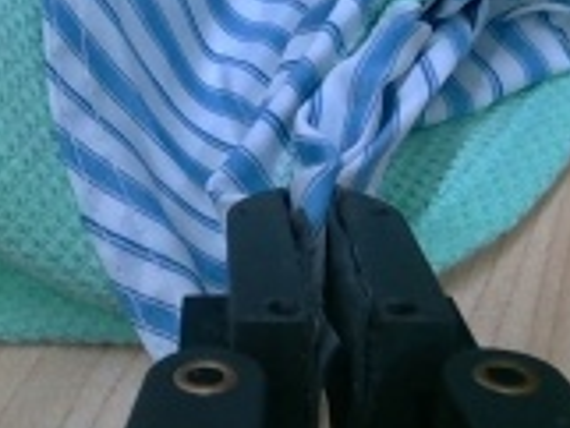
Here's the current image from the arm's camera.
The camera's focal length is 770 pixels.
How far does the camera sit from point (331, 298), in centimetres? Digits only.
9.5

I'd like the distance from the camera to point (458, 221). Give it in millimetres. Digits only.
121

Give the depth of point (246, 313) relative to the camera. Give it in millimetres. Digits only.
77

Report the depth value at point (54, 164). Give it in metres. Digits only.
0.122

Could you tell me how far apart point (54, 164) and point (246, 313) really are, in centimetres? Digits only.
5.8

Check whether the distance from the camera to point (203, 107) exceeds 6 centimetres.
Yes

